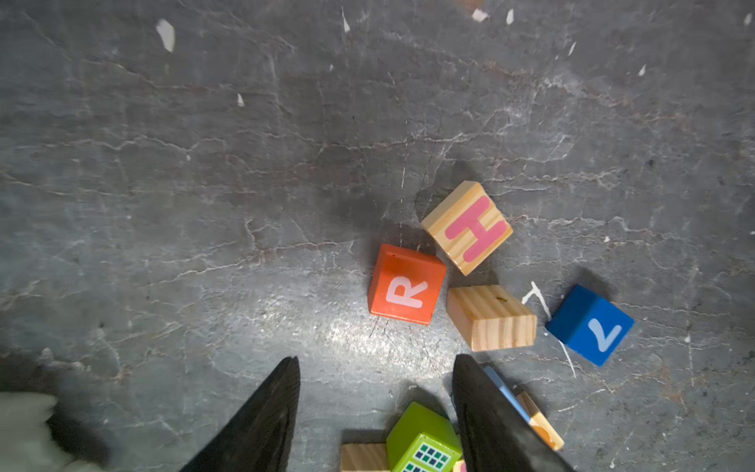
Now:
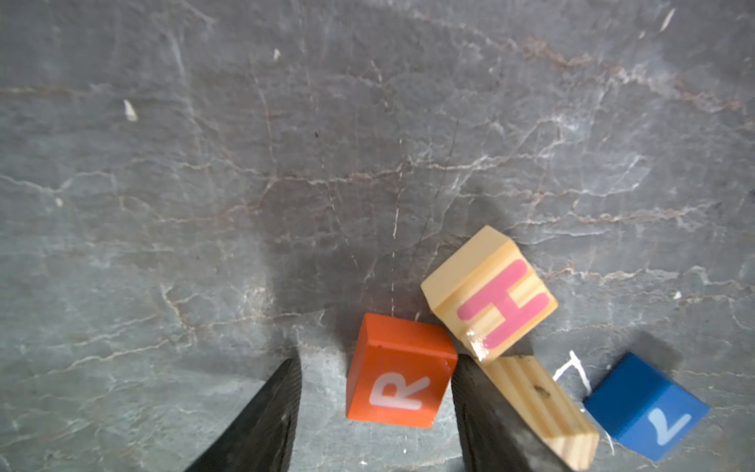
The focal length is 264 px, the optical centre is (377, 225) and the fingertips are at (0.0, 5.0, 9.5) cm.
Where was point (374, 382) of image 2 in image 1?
[389, 283]
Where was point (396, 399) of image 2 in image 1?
[405, 298]
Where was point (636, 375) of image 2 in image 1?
[580, 298]
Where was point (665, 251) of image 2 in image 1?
[592, 204]
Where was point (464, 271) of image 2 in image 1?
[449, 205]
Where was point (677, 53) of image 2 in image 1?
[581, 69]
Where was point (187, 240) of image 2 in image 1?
[265, 186]
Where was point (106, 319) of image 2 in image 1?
[205, 242]
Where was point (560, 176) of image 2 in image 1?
[512, 147]
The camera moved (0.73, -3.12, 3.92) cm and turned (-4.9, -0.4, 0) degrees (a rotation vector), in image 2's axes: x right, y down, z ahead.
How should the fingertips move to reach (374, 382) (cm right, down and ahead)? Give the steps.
Same point in image 1: (389, 283)
Lens distortion: small
Without the rotation = (389, 283) rotated by (4.9, 0.4, 0) degrees = (391, 260)
Parallax in y = 260 - 382 = -122 px
Pixels from centre = 260 - 225 = 35 px
Depth = (focal length * move down - pixels from centre * move ahead) / parallax = (264 * (-3.12) - 35 * 3.92) / (-122) = (-823.68 - 137.2) / (-122) = -960.88 / (-122) = 7.9 cm
Right of the camera ≈ -0.1 cm
Down from the camera ≈ 4.4 cm
From the fingertips = (right, down, depth) - fingertips = (-0.1, 4.4, 7.9) - (0.0, 5.0, 9.5) = (-0.1, -0.6, -1.6) cm
Would the fingertips close on that exact spot? maybe
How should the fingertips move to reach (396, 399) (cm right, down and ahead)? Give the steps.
Same point in image 1: (405, 298)
Lens distortion: small
Without the rotation = (405, 298) rotated by (4.9, 0.4, 0) degrees = (406, 274)
Parallax in y = 274 - 399 = -125 px
Pixels from centre = 274 - 225 = 49 px
Depth = (focal length * move down - pixels from centre * move ahead) / parallax = (264 * (-3.12) - 49 * 3.92) / (-125) = (-823.68 - 192.08) / (-125) = -1015.76 / (-125) = 8.1 cm
Right of the camera ≈ 0.6 cm
Down from the camera ≈ 5.0 cm
From the fingertips = (right, down, depth) - fingertips = (0.6, 5.0, 8.1) - (0.0, 5.0, 9.5) = (0.6, 0.0, -1.4) cm
Would the fingertips close on that exact spot? yes
